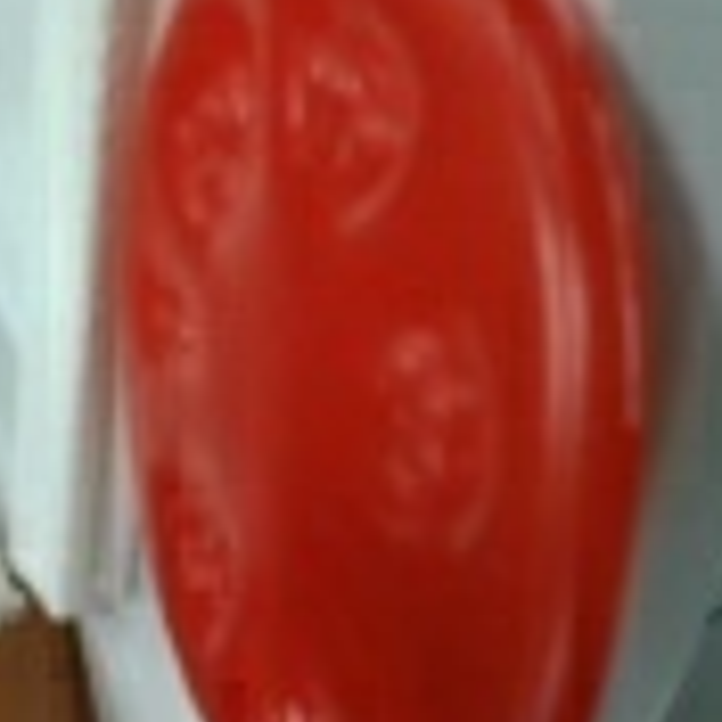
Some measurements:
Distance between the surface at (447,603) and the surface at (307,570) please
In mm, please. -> approximately 17 mm
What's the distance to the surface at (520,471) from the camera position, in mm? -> approximately 60 mm
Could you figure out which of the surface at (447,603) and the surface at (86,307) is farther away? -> the surface at (86,307)
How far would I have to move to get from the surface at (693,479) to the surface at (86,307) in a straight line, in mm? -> approximately 58 mm
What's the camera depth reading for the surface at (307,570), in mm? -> approximately 81 mm
